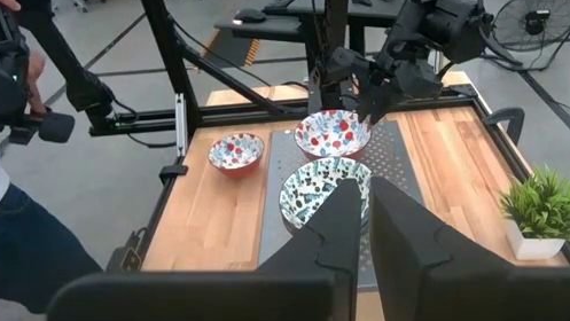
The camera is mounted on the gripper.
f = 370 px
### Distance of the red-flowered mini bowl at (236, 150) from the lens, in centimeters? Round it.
About 84 centimeters

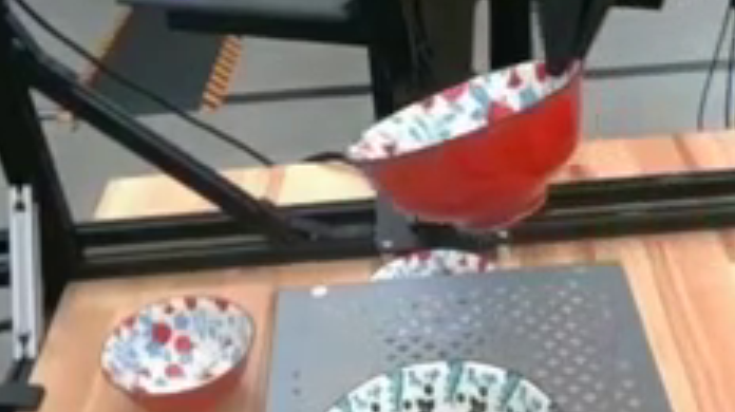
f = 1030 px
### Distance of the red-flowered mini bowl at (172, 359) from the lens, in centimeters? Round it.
About 84 centimeters

